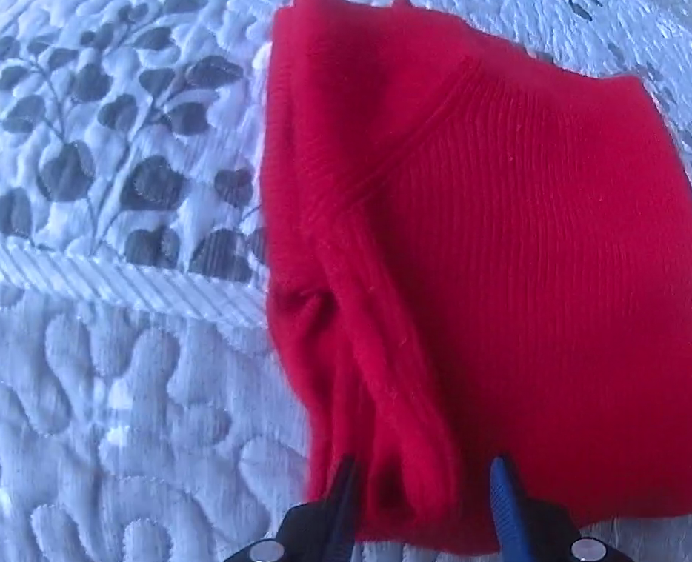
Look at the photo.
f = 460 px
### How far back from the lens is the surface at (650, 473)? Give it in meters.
roughly 0.155 m

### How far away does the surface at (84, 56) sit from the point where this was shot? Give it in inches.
roughly 7.1 in

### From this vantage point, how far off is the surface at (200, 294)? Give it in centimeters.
roughly 16.2 cm

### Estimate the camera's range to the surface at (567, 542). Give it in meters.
roughly 0.069 m

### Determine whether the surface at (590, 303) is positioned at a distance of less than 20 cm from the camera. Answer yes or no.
yes

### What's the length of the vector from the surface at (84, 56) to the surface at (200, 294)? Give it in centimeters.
roughly 14.5 cm

